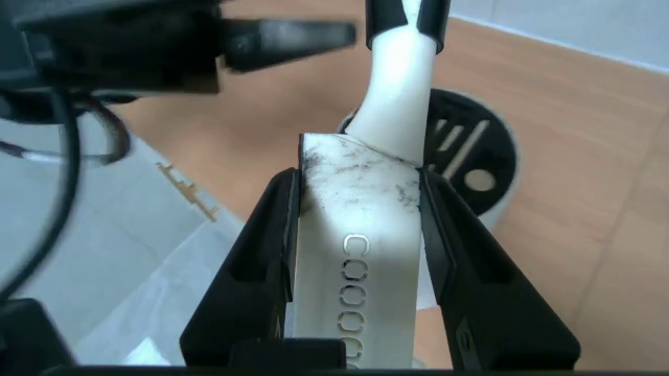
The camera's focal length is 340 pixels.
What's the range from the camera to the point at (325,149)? ~13.2 cm
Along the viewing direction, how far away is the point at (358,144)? ~13.1 cm
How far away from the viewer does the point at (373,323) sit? ~12.6 cm
